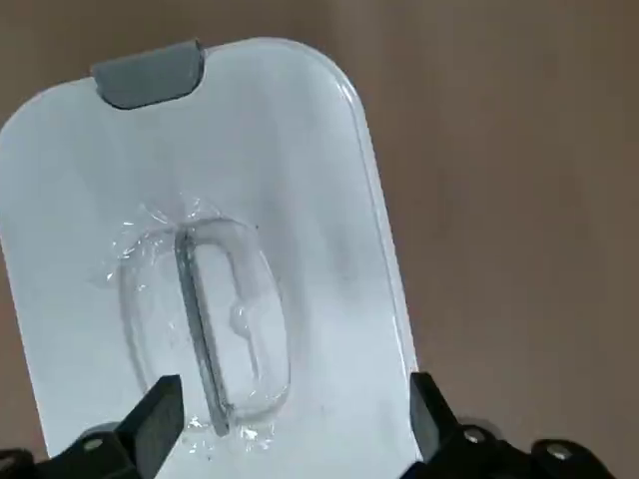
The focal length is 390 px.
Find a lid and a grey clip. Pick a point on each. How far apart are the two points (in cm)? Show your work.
Lid: at (265, 145), depth ≈ 22.1 cm
Grey clip: at (145, 79), depth ≈ 21.9 cm
Difference across the image ≈ 7.8 cm
Depth difference = 22.1 - 21.9 = 0.2 cm
Distance = √(difference across the image² + depth difference²) = √(7.8² + 0.2²) = 7.8 cm
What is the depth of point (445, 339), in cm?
22.3
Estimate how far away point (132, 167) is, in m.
0.225
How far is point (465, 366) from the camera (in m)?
0.223
